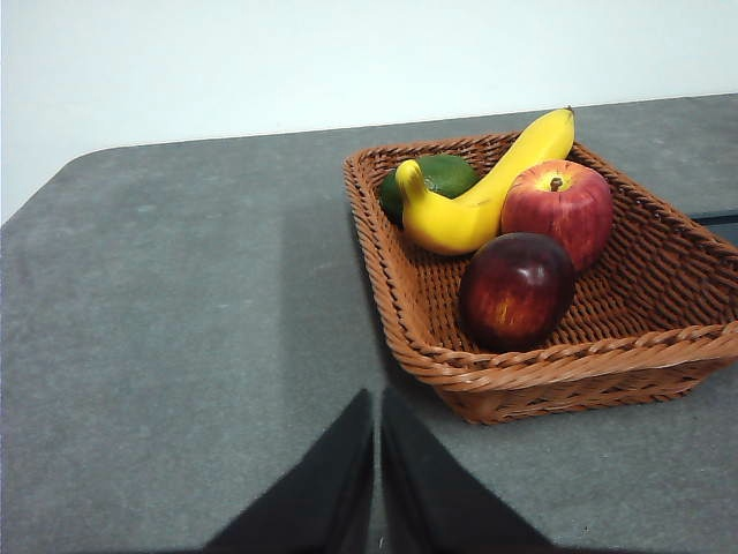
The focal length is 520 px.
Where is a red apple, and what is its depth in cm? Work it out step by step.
Pixel: (559, 208)
Edges: (512, 184), (609, 232)
Size in pixels = sqrt((609 - 512)**2 + (232 - 184)**2) = 108 px
Real size ~ 6.7 cm
Depth = focal length * real size / size in pixels = 520 * 6.7 / 108 = 32.3 cm
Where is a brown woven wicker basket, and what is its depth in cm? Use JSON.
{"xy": [554, 369], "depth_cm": 21.3}
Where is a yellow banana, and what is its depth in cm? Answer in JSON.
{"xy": [490, 186], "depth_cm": 38.2}
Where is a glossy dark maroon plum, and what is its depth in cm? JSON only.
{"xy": [518, 290], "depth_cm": 26.7}
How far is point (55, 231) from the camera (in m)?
0.473
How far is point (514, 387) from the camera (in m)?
0.213
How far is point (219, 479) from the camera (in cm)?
24.6
